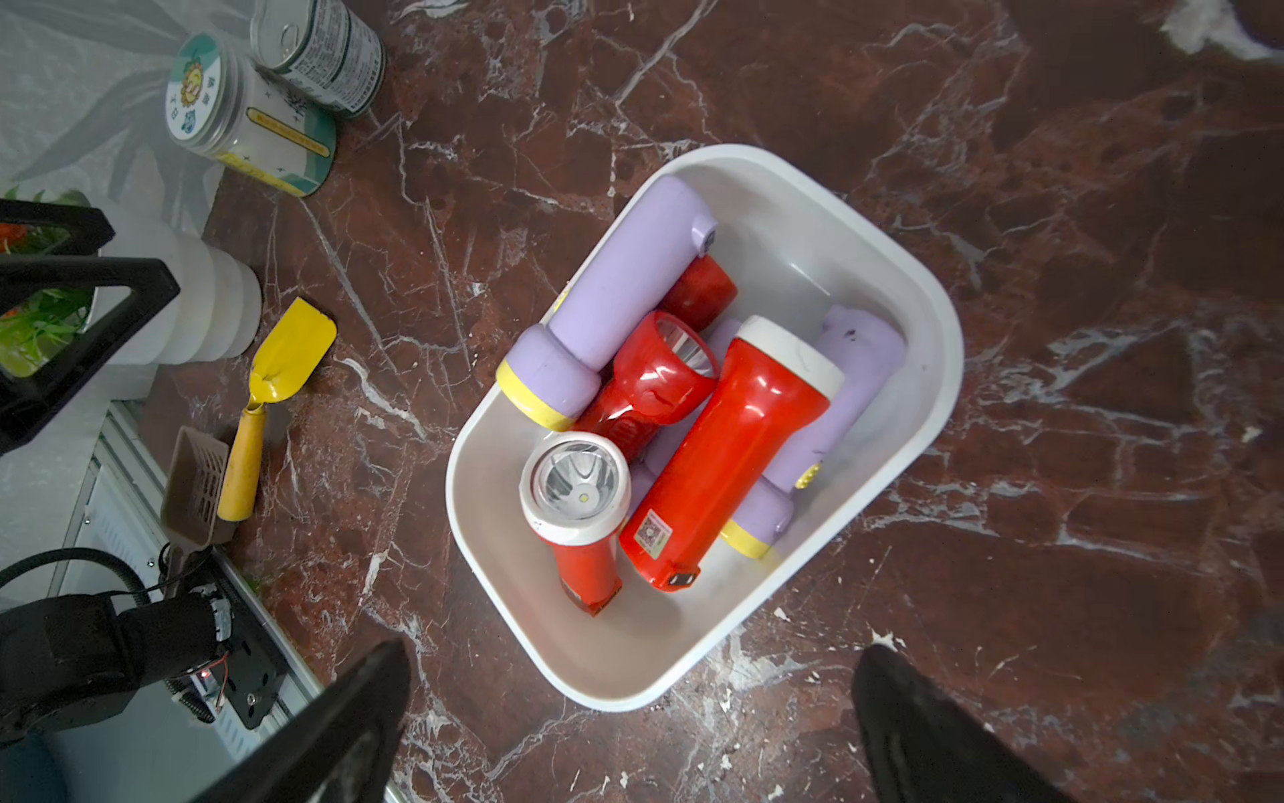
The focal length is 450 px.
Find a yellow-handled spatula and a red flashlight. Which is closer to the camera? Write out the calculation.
Yellow-handled spatula: at (296, 344), depth ≈ 39.4 cm
Red flashlight: at (778, 389), depth ≈ 17.9 cm
Compare the depths: 17.9 < 39.4
Answer: red flashlight
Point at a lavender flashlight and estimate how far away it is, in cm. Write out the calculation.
Position in the image: (546, 375)
Edge pixels: (522, 411), (693, 190)
Apparent size = √((693 − 522)² + (411 − 190)²) = 279 px
Physical size ≈ 12.0 cm
Depth = focal length × physical size / apparent size = 450 × 12.0 / 279 = 19.4 cm
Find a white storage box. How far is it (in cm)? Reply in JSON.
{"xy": [804, 255], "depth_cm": 23.8}
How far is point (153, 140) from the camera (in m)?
0.47
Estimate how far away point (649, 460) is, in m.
0.24
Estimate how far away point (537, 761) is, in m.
0.30
